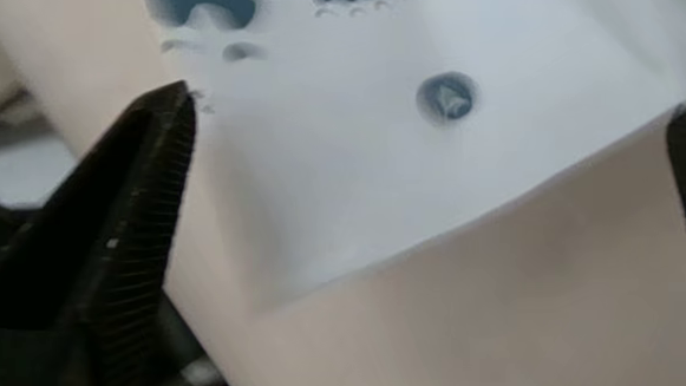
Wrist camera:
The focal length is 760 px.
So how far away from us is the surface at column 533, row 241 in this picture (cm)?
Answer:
23
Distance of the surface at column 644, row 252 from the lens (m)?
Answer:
0.23
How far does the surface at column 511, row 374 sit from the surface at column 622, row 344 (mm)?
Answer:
35
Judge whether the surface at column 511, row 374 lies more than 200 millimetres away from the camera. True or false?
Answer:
True.
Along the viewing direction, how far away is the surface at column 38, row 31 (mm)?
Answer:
264
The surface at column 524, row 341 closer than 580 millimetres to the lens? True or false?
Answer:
True.
